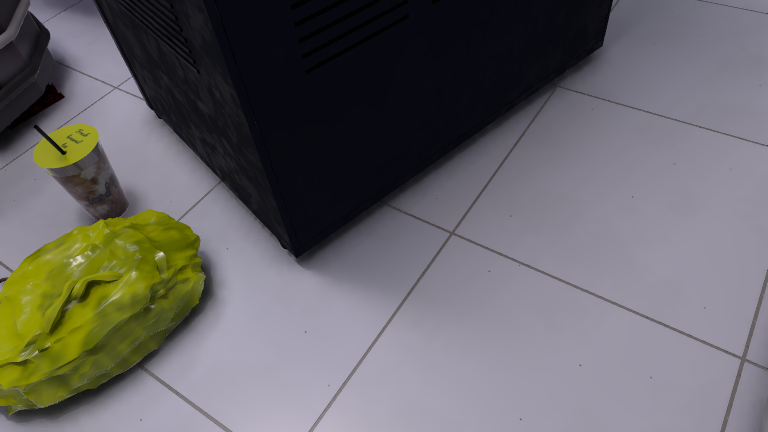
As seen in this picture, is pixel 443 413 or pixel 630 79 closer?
pixel 443 413

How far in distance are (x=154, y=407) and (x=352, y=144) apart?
16.88 inches

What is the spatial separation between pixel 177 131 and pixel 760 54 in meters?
1.100

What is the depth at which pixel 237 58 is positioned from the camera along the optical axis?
0.581 meters

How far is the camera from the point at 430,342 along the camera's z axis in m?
0.748

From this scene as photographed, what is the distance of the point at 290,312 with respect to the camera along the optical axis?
798 mm

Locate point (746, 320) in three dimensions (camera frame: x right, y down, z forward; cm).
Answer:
(46.6, 13.4, 72.6)

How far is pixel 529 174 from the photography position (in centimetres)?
92.7

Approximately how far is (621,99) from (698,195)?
0.807 feet

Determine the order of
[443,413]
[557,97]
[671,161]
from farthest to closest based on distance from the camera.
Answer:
[557,97]
[671,161]
[443,413]

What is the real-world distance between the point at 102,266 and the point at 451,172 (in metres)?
0.543

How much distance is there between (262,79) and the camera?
0.616 m

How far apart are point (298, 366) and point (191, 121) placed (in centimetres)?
41.3

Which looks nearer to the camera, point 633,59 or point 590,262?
point 590,262

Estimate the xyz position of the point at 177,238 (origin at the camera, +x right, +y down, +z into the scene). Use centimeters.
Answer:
(-29.6, 3.2, 80.8)

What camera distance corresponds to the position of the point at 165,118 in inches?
41.16

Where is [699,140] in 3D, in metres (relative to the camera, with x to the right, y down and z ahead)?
(0.525, -0.126, 0.940)

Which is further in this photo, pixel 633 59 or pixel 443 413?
pixel 633 59

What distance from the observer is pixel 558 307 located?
30.06 inches

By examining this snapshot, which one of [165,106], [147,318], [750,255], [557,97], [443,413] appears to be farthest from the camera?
[557,97]

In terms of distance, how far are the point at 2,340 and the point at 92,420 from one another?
14.9cm

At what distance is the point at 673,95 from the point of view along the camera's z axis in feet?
3.342

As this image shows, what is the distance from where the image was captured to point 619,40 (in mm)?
1141
